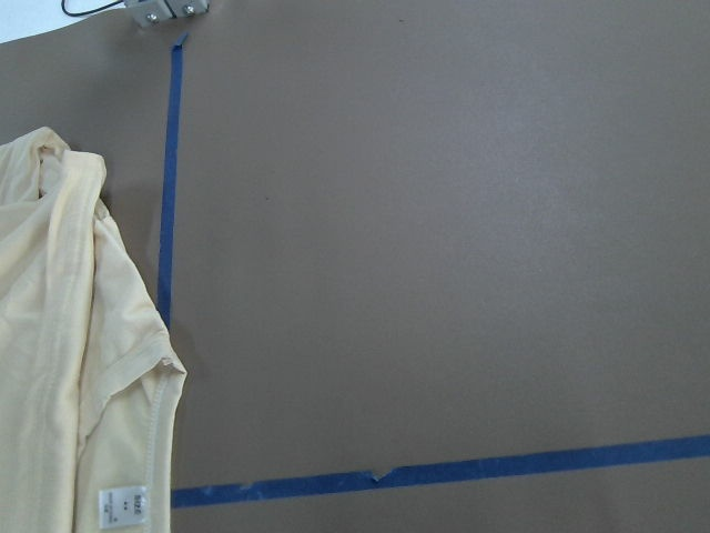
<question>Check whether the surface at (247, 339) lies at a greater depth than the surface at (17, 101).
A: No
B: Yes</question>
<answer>A</answer>
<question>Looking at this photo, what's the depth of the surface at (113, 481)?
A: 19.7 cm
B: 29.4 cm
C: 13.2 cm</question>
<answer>B</answer>
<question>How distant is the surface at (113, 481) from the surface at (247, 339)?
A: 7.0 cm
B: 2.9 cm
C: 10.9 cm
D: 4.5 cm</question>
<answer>C</answer>
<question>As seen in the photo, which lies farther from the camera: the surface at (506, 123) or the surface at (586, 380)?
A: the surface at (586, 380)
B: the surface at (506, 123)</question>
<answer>B</answer>
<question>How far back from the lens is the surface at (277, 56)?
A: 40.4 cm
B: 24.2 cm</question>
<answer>A</answer>
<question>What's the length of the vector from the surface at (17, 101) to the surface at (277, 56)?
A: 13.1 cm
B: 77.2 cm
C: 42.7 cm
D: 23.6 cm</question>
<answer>D</answer>
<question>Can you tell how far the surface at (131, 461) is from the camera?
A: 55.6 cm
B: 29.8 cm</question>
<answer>B</answer>
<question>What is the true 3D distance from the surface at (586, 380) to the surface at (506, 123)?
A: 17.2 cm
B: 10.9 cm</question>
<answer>A</answer>
